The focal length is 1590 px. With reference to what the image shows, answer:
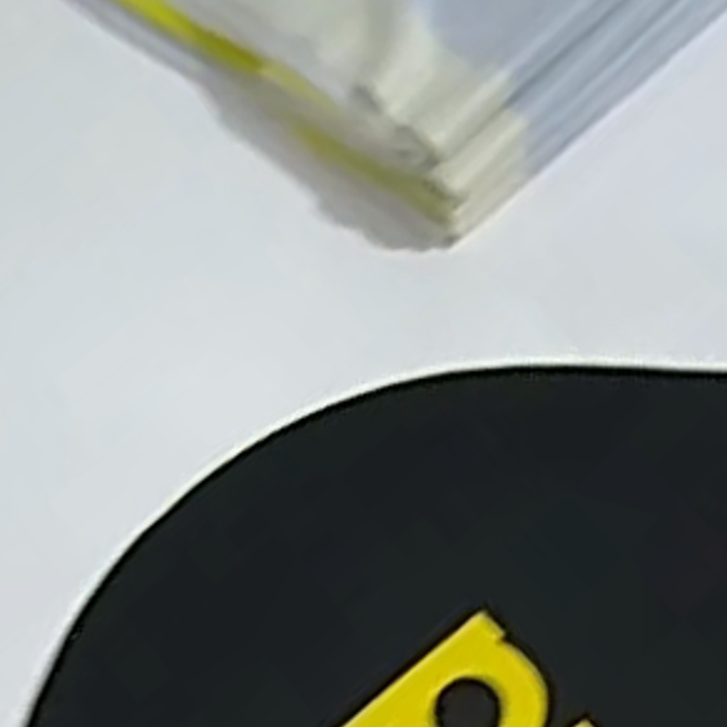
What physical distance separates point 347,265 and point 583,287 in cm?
9.9

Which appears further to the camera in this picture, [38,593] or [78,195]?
[78,195]

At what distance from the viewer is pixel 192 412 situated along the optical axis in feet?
2.138

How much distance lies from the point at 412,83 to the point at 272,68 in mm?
65

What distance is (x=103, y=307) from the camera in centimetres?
67.9

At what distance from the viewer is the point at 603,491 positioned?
0.576 meters

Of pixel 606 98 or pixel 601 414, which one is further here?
pixel 606 98

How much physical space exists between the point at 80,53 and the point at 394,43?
0.158 m

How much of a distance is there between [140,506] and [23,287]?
0.120 m

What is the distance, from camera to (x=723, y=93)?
0.693m

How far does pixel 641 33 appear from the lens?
66.2cm

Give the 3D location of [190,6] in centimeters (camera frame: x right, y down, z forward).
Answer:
(-7.4, -15.4, 68.6)

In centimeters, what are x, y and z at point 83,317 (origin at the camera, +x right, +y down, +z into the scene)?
(-11.6, -2.0, 67.7)

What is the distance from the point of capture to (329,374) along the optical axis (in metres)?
0.653

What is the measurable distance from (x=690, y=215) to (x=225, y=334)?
0.666 ft

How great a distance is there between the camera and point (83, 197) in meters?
0.699

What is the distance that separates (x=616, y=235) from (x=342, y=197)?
11.8 centimetres

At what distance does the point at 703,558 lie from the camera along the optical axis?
55.7 cm

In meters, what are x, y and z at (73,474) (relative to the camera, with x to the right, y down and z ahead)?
(-0.113, 0.043, 0.642)

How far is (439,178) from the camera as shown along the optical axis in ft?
2.012
